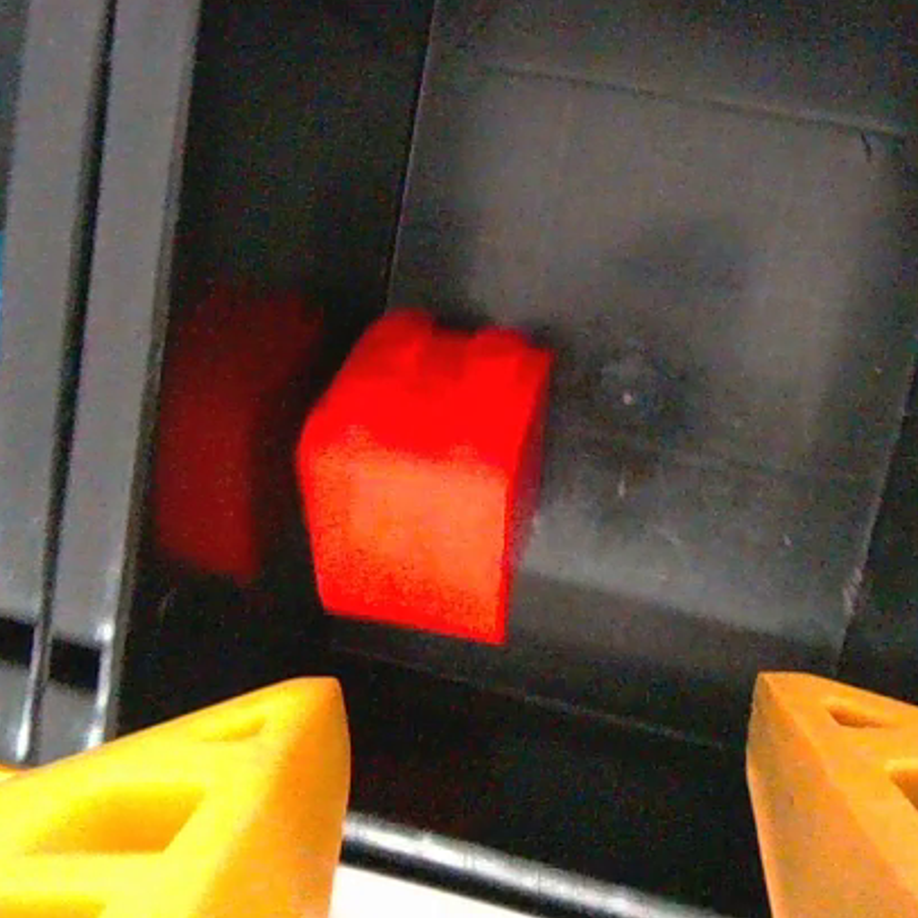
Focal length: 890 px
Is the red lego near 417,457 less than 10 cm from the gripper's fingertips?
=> yes
